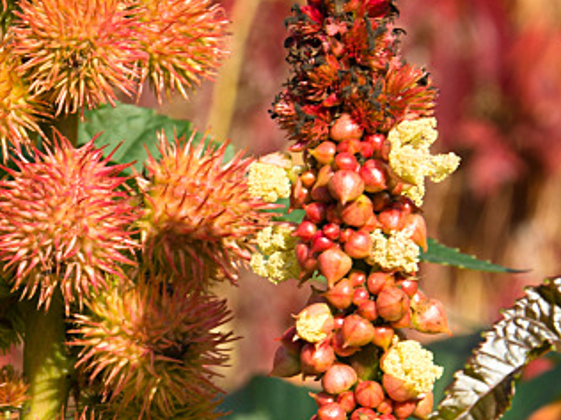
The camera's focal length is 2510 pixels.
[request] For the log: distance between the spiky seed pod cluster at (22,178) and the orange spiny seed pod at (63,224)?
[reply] ~1.2 centimeters
